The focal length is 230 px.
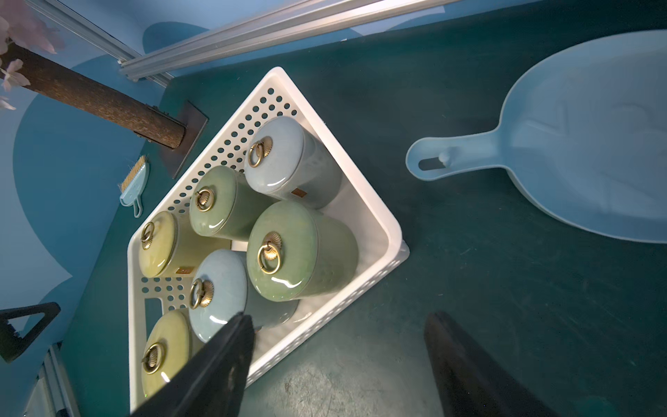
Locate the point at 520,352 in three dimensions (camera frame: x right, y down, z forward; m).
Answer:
(0.141, 0.108, 0.176)

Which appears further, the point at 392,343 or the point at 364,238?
the point at 364,238

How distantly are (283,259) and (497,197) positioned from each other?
0.194 meters

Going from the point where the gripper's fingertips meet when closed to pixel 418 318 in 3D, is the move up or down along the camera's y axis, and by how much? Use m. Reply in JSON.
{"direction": "down", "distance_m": 0.051}

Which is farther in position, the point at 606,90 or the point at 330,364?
the point at 330,364

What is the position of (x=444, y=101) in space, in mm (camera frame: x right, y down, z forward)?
(121, -98, 254)

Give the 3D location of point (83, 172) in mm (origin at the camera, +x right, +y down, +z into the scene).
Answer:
(-623, -61, 580)

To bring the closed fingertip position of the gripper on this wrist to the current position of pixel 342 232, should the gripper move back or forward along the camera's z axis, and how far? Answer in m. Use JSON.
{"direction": "forward", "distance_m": 0.142}

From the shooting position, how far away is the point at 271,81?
28.1 centimetres

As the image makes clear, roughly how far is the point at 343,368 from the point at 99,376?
537 millimetres

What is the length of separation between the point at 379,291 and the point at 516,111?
19.2 centimetres

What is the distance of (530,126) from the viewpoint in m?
0.190

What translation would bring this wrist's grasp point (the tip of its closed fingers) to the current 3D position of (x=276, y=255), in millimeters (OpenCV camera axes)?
(-51, -8, 96)

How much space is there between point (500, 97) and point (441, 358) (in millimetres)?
243

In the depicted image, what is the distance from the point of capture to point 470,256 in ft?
0.678

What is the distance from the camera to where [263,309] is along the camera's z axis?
0.226m

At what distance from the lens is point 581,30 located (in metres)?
0.209

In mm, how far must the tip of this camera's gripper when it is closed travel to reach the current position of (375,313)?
154

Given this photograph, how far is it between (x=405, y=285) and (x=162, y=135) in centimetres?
54.0

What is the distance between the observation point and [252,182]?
0.787 feet

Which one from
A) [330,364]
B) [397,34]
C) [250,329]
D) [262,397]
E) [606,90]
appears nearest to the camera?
[250,329]

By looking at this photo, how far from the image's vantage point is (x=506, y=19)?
0.244 m

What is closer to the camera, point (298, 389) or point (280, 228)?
point (280, 228)

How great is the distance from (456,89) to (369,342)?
262 mm

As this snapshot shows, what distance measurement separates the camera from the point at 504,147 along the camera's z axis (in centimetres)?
19.3

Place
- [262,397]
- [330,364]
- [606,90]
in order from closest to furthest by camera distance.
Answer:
[606,90] → [330,364] → [262,397]

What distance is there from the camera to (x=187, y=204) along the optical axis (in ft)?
1.160
